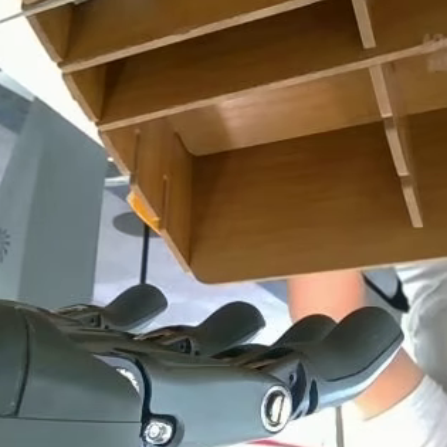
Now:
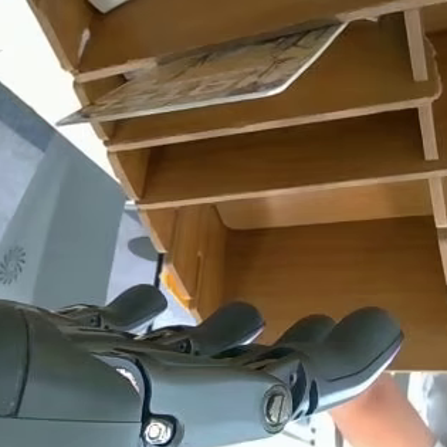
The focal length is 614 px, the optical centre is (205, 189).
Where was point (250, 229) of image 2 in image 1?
[213, 153]
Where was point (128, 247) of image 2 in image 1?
[113, 224]
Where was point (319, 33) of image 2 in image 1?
out of view
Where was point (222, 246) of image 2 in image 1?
[187, 172]
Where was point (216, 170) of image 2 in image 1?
[169, 85]
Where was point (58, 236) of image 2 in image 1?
[41, 215]
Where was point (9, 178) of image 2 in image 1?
out of view
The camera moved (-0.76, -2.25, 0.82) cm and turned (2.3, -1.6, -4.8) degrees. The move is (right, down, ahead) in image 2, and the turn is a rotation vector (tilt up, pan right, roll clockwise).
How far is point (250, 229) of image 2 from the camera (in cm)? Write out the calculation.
In image 1: (213, 153)
Lens distortion: small
Without the rotation = (213, 153) rotated by (-2.3, 1.6, 4.8) degrees = (232, 179)
Shift in y = 179 - 229 = -50 px
Pixels from centre = 179 - 189 = -10 px
Depth = (focal length × move down - pixels from centre × move ahead) / shift = (614 × (-2.25) - (-10) × 0.82) / (-50) = (-1381.5 - (-8.2)) / (-50) = -1373.3 / (-50) = 27.5 cm
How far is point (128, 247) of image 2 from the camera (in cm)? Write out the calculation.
In image 1: (113, 224)
Lens distortion: small
Without the rotation = (113, 224) rotated by (-2.3, 1.6, 4.8) degrees = (127, 241)
Shift in y = 241 - 247 = -6 px, too small to triangulate
Estimated depth ≈ 264.7 cm
